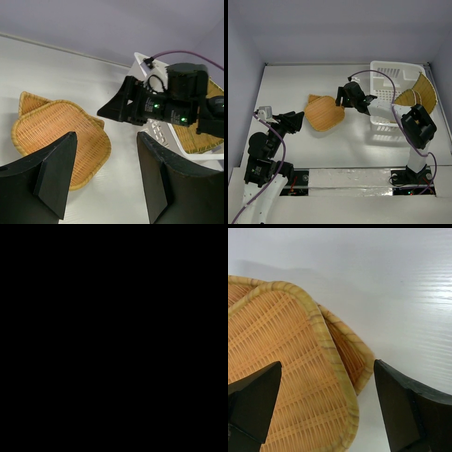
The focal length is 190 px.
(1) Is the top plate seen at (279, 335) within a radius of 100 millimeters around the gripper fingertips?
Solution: yes
